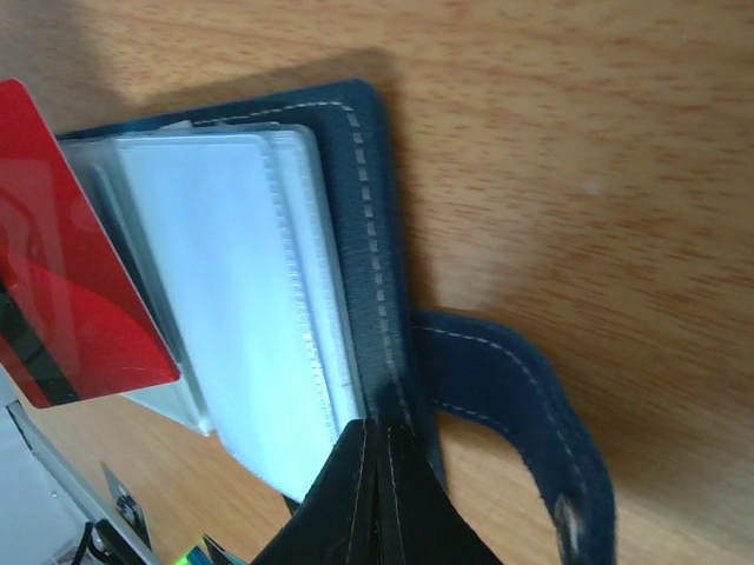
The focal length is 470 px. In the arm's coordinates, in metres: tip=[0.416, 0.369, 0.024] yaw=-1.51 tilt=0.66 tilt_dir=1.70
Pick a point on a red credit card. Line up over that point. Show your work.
Red credit card: at (79, 336)
Where the gripper would land: (401, 418)
Offset right in the picture: about -0.090 m
Offset up in the picture: about 0.000 m
Picture right, in the arm's axes = (cos(yaw), sin(yaw)) = (cos(-1.51), sin(-1.51)) = (0.061, -0.998)
Picture up, in the arm's axes = (-sin(yaw), cos(yaw)) = (0.998, 0.061)
Move = offset right * picture right + offset up * picture up = -0.090 * (0.061, -0.998) + 0.000 * (0.998, 0.061) = (-0.005, 0.090) m
New position = tip + move = (0.416, 0.369) + (-0.005, 0.090) = (0.411, 0.459) m
Length of the move = sqrt((-0.005)^2 + 0.090^2) = 0.090 m
Lined up before the move (within 0.02 m)? 0.090 >= 0.02, so no
